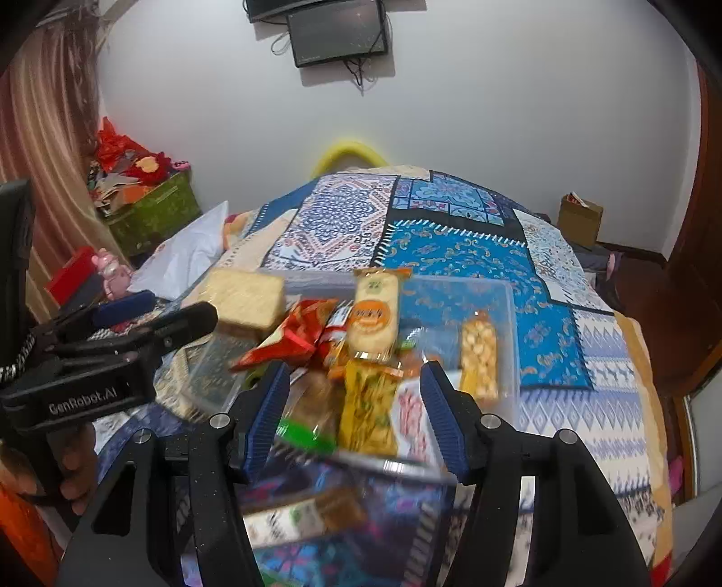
How much jaw opening does the orange label require? Answer: 29 millimeters
